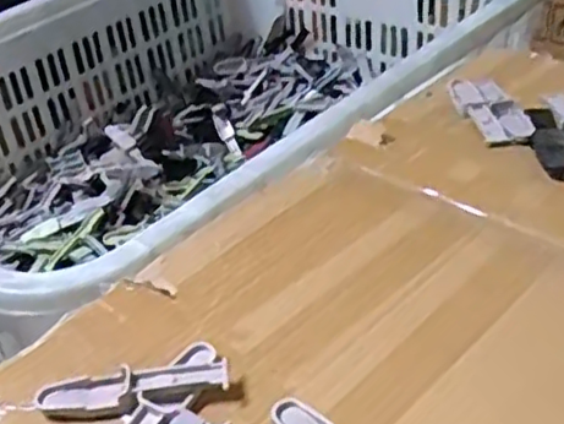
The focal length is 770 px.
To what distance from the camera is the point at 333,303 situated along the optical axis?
46.3 cm

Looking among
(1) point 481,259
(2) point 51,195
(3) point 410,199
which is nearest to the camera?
(1) point 481,259

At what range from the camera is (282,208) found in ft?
1.787

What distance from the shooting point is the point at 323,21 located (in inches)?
48.56

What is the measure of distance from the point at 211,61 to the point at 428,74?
59.2 centimetres

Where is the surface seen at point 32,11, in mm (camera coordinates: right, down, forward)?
(-334, -269, 999)

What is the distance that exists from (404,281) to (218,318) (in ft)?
0.377

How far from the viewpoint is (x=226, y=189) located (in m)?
0.590

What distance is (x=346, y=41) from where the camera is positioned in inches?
47.91

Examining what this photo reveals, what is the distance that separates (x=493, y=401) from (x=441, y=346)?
0.146 ft

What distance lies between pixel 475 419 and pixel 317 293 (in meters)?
0.121

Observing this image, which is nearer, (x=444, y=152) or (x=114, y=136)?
(x=444, y=152)

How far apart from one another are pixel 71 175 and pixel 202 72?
32.1cm

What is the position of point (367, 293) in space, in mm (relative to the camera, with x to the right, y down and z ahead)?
(51, 49, 470)

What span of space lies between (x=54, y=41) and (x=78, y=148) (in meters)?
0.154

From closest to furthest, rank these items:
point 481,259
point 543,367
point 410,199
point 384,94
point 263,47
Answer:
point 543,367 < point 481,259 < point 410,199 < point 384,94 < point 263,47

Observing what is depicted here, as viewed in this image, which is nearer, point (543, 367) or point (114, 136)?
point (543, 367)

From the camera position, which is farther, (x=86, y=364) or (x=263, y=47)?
(x=263, y=47)

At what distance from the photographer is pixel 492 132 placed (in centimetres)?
60.2

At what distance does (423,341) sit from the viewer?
43.8cm

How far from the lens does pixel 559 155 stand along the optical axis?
1.847 feet

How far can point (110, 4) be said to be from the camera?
43.59 inches

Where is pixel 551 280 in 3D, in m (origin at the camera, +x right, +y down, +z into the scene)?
(0.156, 0.039, 0.470)
